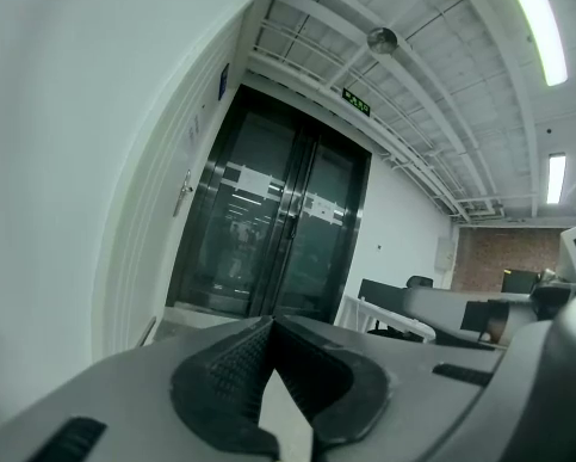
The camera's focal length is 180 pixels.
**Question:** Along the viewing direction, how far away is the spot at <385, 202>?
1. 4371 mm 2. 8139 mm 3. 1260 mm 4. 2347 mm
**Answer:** 4.

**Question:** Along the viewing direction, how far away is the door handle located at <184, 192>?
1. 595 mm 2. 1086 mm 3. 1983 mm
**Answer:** 2.

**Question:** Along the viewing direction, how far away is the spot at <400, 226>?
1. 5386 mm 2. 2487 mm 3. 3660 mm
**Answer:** 2.

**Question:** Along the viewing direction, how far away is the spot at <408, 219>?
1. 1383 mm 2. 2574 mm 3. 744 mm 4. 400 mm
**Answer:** 2.

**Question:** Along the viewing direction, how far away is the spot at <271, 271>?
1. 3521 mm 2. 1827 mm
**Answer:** 2.

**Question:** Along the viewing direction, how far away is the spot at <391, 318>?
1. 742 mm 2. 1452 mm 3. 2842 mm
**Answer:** 2.

